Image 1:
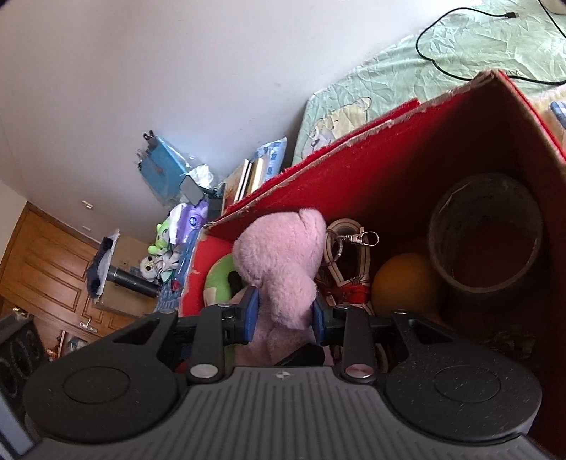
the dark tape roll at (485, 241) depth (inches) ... 6
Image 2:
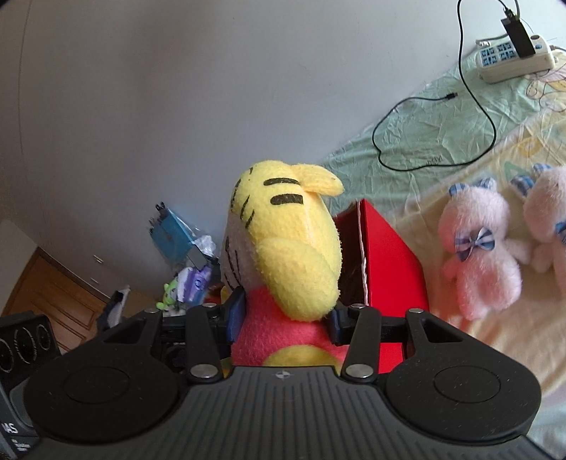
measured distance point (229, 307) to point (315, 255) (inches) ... 2
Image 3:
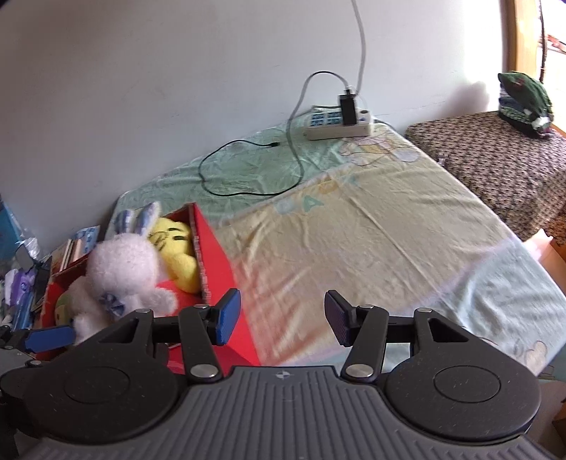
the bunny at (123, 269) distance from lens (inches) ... 8
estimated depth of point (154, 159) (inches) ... 27
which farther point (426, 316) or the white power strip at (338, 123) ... white power strip at (338, 123)
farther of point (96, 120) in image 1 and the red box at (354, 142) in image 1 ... point (96, 120) in image 1
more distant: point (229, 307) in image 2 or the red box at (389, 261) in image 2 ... red box at (389, 261) in image 2
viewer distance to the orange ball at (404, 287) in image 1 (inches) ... 6
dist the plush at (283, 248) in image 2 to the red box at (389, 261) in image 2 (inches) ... 5
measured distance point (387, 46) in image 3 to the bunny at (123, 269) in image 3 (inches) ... 34
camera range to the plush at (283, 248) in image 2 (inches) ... 5
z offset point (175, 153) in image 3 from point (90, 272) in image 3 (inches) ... 20
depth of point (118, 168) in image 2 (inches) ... 33
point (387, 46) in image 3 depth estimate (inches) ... 25
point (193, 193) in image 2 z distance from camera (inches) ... 35
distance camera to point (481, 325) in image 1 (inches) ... 5
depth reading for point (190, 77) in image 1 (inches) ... 22
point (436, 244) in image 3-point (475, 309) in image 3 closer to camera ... point (475, 309) in image 3
